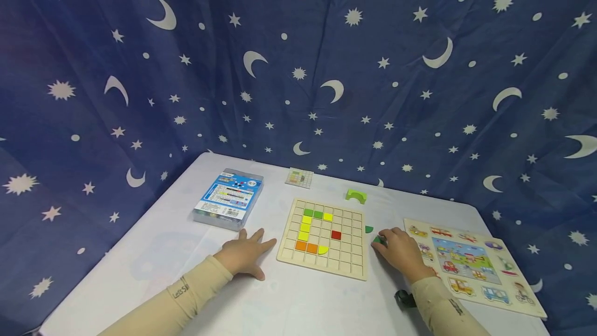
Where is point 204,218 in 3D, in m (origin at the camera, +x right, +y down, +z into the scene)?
(-0.243, 0.144, 0.578)

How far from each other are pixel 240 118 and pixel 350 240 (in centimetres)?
50.7

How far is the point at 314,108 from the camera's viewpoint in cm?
61.4

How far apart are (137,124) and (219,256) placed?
0.396 meters

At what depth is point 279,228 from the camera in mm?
603

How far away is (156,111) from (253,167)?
1.103 feet

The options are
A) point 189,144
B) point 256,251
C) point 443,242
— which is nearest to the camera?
point 256,251

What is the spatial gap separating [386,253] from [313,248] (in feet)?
0.580

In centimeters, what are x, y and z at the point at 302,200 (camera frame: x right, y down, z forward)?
(1.2, 11.1, 69.5)

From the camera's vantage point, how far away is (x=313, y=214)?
0.659 metres

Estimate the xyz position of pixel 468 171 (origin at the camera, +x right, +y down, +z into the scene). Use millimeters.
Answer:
(547, 10, 716)

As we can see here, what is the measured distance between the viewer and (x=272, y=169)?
0.797m

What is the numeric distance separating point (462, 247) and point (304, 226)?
46.4cm

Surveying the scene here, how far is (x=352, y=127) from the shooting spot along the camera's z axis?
65.7 centimetres

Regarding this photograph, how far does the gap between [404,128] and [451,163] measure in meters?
0.216

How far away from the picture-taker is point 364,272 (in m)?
0.544

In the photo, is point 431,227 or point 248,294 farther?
point 431,227

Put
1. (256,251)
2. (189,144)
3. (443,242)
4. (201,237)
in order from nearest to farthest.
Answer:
(256,251)
(201,237)
(443,242)
(189,144)

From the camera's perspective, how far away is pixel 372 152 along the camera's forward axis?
0.727m

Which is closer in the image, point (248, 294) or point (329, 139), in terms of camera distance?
point (248, 294)

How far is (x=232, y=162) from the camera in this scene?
0.803m

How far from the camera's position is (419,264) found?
1.634 ft

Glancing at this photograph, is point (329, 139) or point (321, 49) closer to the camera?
point (321, 49)
